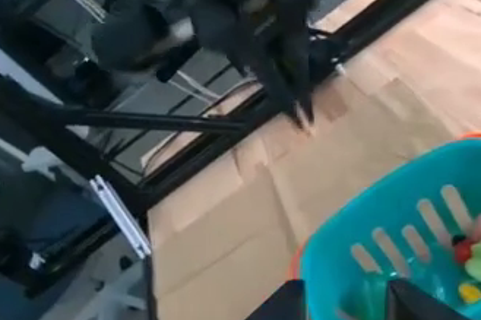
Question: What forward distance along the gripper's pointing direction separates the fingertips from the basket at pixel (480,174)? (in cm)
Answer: around 33.5 cm

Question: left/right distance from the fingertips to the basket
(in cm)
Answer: 15.1 cm to the right

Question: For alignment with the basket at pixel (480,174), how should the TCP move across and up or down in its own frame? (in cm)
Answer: 15.1 cm to the right and 6.4 cm down

